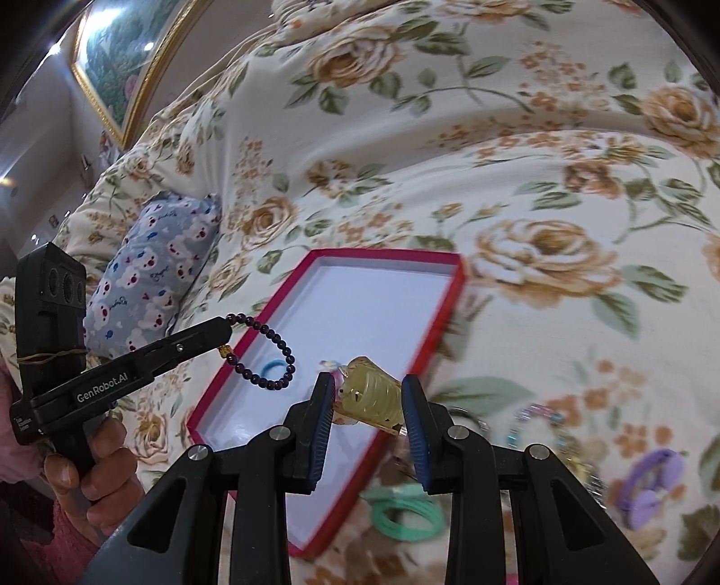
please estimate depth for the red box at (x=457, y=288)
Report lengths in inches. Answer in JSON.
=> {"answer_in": 9.4}
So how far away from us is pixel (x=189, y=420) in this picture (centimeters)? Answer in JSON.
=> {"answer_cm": 25.7}
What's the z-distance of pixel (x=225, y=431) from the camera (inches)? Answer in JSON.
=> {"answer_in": 10.4}
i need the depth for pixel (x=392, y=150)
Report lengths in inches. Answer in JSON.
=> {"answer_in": 16.4}
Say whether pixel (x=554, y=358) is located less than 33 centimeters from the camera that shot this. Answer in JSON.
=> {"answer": true}
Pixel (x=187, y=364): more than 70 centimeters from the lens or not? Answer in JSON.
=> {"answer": false}
